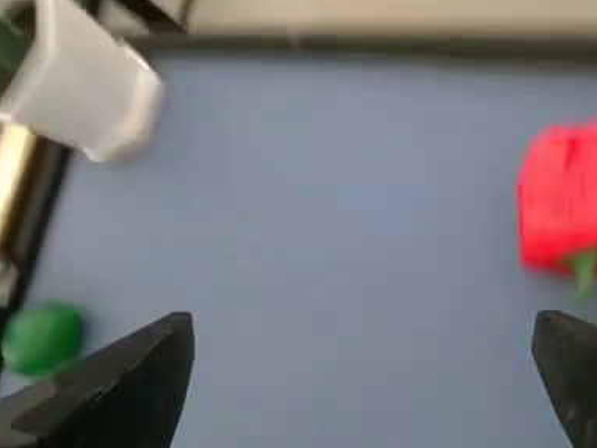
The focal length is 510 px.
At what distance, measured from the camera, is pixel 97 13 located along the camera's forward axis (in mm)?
599

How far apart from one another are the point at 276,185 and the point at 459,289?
0.186 meters

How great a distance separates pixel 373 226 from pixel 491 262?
0.302 ft

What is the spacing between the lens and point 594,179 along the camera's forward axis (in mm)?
252

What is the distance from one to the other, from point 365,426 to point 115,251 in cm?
33.5

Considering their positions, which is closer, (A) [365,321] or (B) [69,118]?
(A) [365,321]

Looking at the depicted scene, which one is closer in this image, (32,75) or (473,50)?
(473,50)

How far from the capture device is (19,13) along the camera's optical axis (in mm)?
464

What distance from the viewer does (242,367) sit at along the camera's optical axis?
0.419 metres

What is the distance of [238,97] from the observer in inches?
19.71

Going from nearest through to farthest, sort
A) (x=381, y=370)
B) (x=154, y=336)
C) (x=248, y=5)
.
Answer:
(x=154, y=336) < (x=381, y=370) < (x=248, y=5)

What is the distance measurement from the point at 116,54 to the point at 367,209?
0.974 feet

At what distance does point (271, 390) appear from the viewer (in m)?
0.398

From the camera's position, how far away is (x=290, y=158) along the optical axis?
446 mm

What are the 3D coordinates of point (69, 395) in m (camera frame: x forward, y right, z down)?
(0.067, -0.030, 0.023)

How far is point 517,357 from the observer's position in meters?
0.306

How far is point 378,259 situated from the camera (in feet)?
1.232

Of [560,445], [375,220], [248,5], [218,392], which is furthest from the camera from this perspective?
[248,5]

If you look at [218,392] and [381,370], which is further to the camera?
[218,392]

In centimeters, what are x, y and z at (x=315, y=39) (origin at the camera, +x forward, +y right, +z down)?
(44.5, 1.5, -15.9)

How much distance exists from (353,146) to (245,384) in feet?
0.703

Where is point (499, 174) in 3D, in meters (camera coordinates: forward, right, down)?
(0.341, 0.136, -0.033)

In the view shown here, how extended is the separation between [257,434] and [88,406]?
359mm
